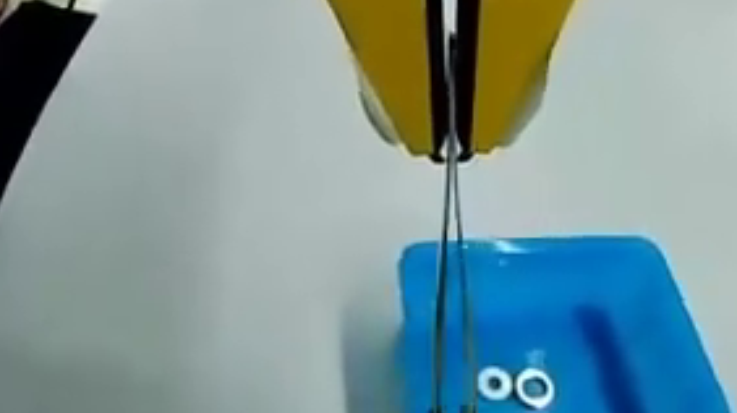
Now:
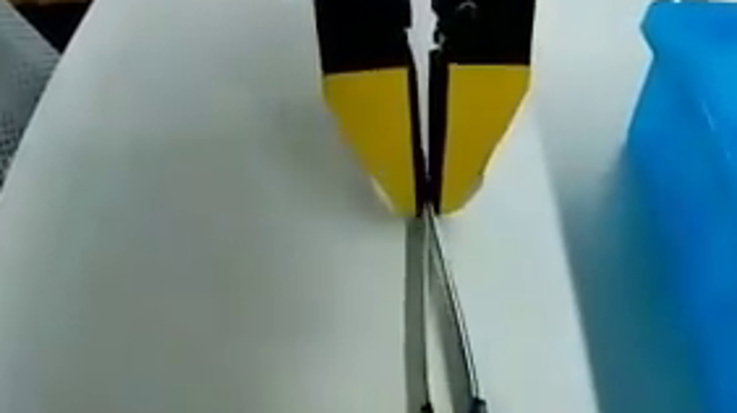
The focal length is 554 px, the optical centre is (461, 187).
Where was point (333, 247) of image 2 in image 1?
[193, 397]
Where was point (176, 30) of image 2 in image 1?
[85, 199]
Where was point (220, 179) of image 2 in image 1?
[118, 338]
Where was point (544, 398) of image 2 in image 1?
out of view
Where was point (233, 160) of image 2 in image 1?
[127, 324]
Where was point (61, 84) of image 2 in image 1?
out of view
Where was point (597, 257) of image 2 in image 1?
out of view
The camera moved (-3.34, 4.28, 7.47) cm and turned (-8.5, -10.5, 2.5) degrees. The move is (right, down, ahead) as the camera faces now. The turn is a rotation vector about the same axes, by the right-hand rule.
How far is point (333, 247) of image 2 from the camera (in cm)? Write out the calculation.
In image 1: (193, 397)
Lens distortion: too large to triangulate
Depth by eye: about 15.4 cm
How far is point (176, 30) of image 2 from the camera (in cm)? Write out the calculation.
In image 1: (85, 199)
Lens distortion: too large to triangulate
Depth by eye: about 21.2 cm
